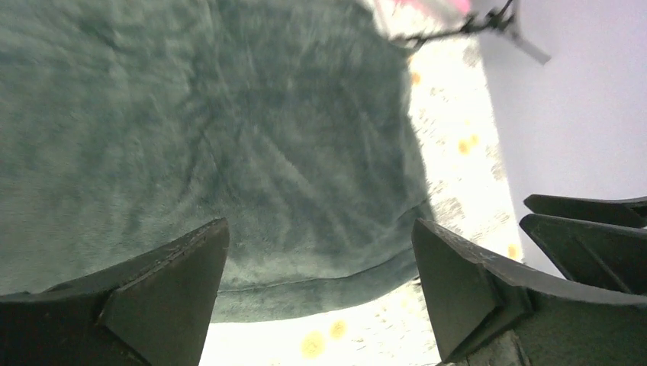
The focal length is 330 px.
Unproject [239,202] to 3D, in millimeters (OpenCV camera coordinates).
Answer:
(-73, 19, 295)

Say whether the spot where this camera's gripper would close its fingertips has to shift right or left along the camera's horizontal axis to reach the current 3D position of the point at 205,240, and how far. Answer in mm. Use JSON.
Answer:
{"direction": "left", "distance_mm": 40}

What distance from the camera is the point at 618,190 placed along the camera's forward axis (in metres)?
0.574

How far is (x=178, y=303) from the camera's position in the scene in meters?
0.099

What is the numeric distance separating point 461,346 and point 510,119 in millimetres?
734

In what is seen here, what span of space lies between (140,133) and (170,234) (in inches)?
3.50

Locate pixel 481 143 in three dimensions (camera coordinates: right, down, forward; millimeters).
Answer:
(317, -74, 647)

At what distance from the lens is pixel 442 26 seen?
59.9 centimetres

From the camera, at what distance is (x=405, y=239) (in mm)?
385

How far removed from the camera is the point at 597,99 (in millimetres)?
581

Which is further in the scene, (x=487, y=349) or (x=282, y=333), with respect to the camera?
(x=282, y=333)

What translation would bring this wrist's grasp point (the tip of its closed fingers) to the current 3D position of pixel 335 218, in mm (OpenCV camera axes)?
(17, 19, 184)

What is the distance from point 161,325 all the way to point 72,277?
8.19 inches

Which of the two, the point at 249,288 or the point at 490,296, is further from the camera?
the point at 249,288

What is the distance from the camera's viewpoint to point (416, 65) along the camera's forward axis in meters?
0.582

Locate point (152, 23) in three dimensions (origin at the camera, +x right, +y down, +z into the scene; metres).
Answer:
(-0.150, -0.141, 0.295)

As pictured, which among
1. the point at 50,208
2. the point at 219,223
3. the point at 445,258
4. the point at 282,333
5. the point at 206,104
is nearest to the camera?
the point at 445,258

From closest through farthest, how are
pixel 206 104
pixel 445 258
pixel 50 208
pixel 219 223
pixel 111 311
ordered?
pixel 111 311 → pixel 445 258 → pixel 219 223 → pixel 50 208 → pixel 206 104

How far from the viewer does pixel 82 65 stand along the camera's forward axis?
0.865ft

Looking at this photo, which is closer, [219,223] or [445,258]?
[445,258]

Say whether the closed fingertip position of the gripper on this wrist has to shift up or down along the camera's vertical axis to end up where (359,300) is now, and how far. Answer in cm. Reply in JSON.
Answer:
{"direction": "down", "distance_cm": 11.0}

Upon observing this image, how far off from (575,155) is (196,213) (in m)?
0.688

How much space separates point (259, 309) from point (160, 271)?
0.813ft

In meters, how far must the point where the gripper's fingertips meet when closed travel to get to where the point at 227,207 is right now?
0.163

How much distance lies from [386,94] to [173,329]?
1.153 feet

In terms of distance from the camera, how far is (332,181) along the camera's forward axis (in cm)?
33.4

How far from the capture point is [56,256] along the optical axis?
0.783 ft
